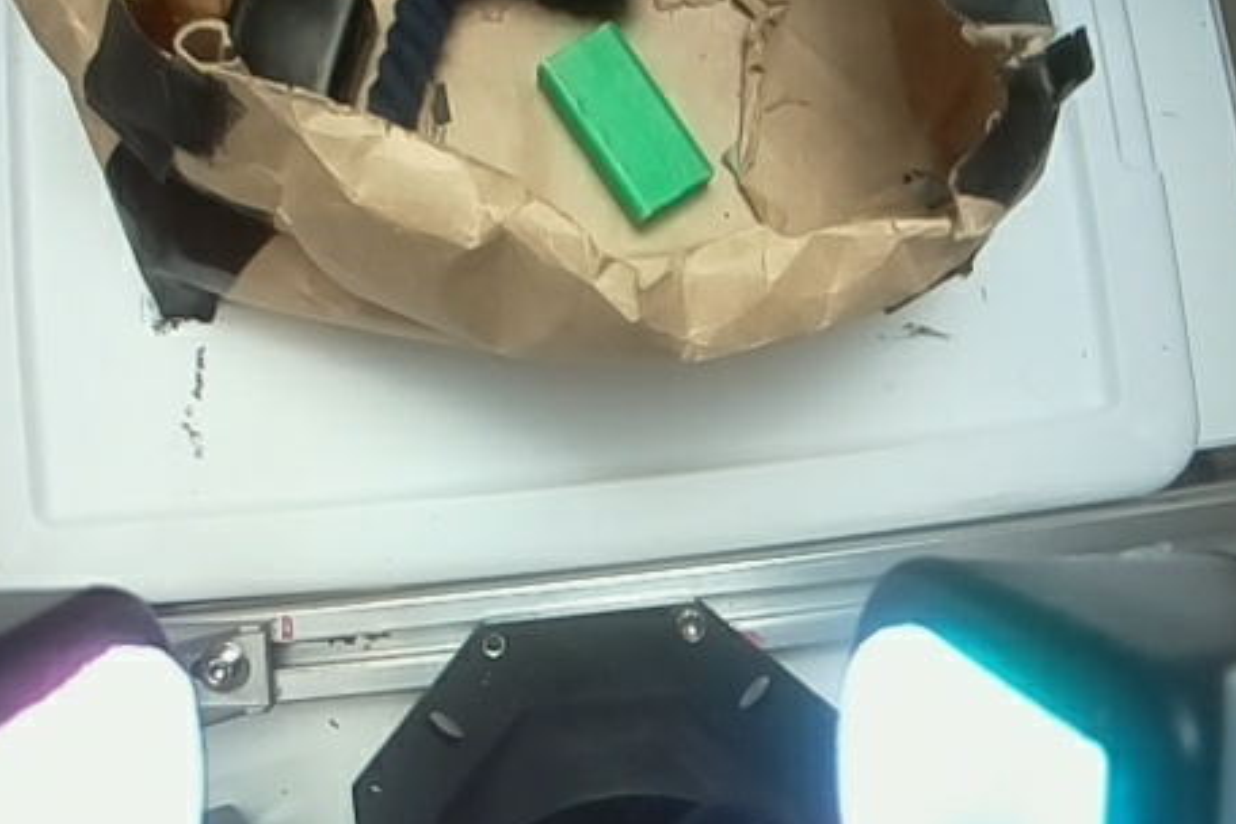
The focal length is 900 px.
Planning a pinch grasp: is the green block narrower than the 7.8 cm finger gap? Yes or no?
Answer: yes
Let me check the distance from the metal rail located at column 375, row 654 to the crumpled brown paper basin located at column 483, row 245.
Answer: roughly 16.8 cm
The length of the green block is what?
Answer: roughly 6.3 cm
camera to the crumpled brown paper basin distance pls
Answer: roughly 17.9 cm
how far away is the green block from the camera in this shot
Answer: roughly 28.5 cm
How far does the camera sit from the metal rail?
Answer: roughly 28.8 cm
